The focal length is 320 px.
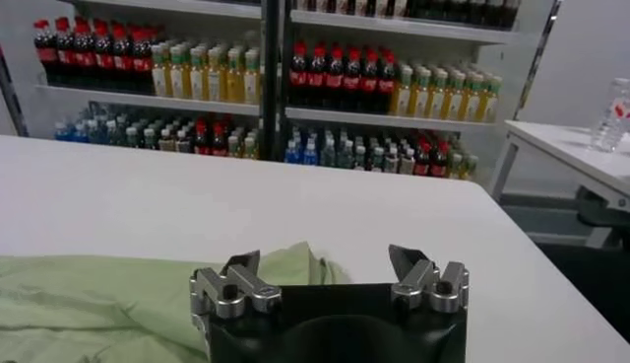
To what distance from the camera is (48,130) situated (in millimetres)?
1334

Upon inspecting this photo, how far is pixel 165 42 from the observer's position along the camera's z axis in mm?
1312

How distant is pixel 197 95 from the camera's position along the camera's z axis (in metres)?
1.31

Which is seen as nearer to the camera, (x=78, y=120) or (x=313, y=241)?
(x=313, y=241)

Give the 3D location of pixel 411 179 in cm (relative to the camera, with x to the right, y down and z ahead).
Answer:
(18.8, -0.8, 65.0)

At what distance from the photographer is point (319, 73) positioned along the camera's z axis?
129.1 cm

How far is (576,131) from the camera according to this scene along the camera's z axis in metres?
1.14

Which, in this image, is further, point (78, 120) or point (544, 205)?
point (544, 205)

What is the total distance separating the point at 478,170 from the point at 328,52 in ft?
2.77

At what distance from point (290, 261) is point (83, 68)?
1.36 m

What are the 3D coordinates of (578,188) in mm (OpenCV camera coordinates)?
(1737, 40, 2136)

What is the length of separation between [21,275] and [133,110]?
138.9 cm

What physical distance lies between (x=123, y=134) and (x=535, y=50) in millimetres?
1668

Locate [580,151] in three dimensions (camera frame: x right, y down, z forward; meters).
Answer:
(0.753, -0.090, 0.918)

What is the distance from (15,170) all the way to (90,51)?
0.93 meters

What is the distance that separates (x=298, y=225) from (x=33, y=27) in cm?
140.4

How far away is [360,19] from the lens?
119.4 centimetres

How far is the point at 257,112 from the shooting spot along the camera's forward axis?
1329mm

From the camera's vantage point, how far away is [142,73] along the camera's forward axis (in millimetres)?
1270

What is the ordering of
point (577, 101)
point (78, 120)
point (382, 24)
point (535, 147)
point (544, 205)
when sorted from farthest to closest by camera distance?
point (544, 205)
point (577, 101)
point (78, 120)
point (382, 24)
point (535, 147)

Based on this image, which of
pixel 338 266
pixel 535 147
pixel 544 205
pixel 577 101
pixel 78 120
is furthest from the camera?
pixel 544 205

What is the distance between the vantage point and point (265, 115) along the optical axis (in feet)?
4.08
